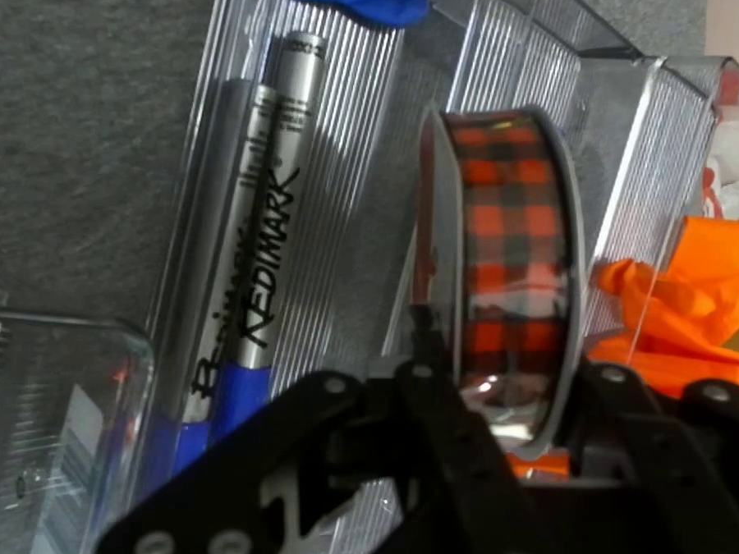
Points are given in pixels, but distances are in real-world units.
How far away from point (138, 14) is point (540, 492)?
17.8 cm

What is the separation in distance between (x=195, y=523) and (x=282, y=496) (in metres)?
0.017

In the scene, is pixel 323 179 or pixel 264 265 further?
pixel 323 179

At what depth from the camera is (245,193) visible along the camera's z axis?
209 millimetres

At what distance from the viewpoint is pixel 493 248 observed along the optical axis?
13.4 cm

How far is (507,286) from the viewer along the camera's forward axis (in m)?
0.134

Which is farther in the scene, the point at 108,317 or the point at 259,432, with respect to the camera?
the point at 108,317

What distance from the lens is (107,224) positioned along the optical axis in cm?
19.6

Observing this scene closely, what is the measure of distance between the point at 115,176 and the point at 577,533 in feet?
0.558

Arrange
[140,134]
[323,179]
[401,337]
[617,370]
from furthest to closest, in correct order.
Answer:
[401,337] > [323,179] > [140,134] > [617,370]

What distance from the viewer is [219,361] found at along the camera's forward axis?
0.704 ft

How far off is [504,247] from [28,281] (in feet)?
0.469

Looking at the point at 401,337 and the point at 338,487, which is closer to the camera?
the point at 338,487

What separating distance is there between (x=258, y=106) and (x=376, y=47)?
0.068 m

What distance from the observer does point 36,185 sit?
0.591 ft

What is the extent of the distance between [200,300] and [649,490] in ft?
0.519

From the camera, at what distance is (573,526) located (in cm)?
8.6

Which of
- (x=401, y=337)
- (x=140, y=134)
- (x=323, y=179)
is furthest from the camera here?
(x=401, y=337)

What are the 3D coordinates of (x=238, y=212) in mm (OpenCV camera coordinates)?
(-45, -22, 208)

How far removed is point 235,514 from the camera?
8.6 cm

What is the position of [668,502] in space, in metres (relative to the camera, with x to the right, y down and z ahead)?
(0.041, 0.031, 0.081)

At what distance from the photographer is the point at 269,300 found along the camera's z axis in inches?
8.68

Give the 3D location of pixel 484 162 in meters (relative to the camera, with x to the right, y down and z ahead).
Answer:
(0.027, -0.027, 0.140)
